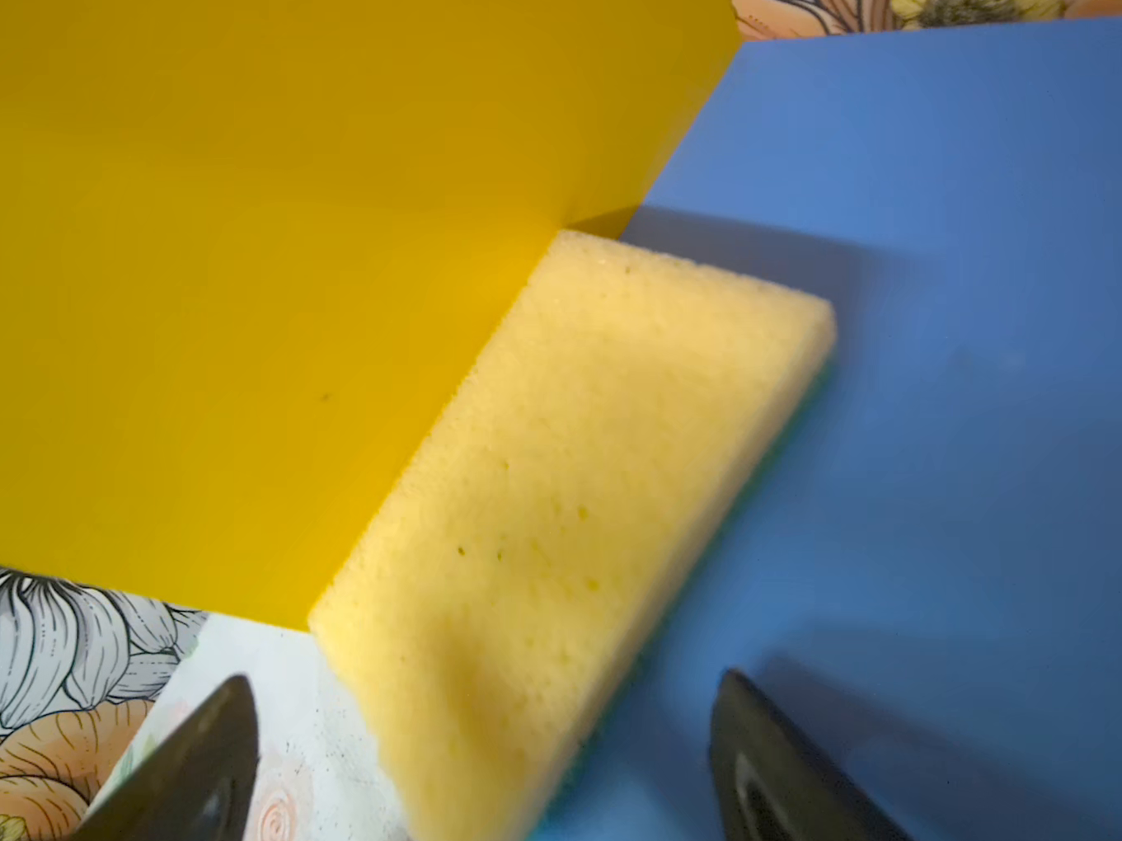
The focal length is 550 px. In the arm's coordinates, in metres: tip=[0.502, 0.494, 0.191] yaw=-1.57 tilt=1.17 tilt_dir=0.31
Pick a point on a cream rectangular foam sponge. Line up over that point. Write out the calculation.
Cream rectangular foam sponge: at (495, 600)
Where the gripper would land: (509, 711)
Offset right in the image ≈ -0.002 m
Offset up in the image ≈ 0.019 m
Image right, in the arm's axes = (cos(yaw), sin(yaw)) = (cos(-1.57), sin(-1.57)) = (0.001, -1.000)
Image up, in the arm's axes = (-sin(yaw), cos(yaw)) = (1.000, 0.001)
Move = offset right × image right + offset up × image up = -0.002 × (0.001, -1.000) + 0.019 × (1.000, 0.001) = (0.019, 0.002) m
Goal = tip + move = (0.502, 0.494) + (0.019, 0.002) = (0.521, 0.496) m
Length of the move = √(0.019² + 0.002²) = 0.019 m
Lined up before moving (within 0.02 m)? 0.019 < 0.02, so yes
